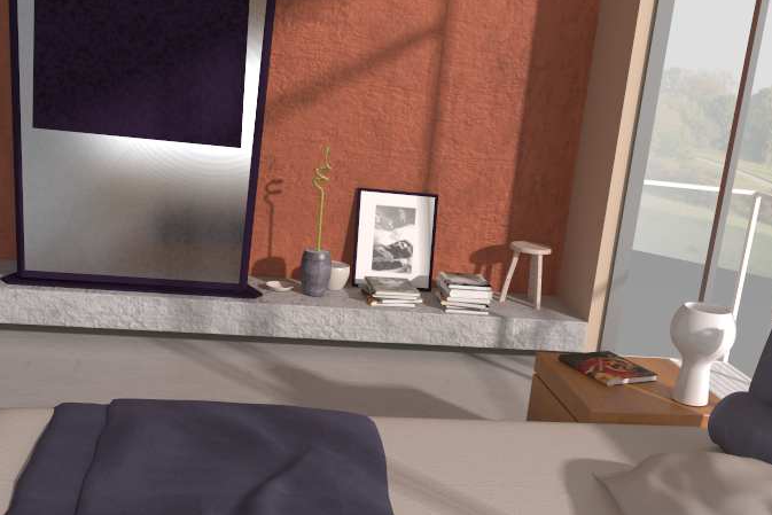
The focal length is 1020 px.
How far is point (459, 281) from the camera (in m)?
5.622
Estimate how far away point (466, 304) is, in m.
5.656
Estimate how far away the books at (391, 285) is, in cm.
556.6
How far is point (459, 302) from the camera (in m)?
5.656
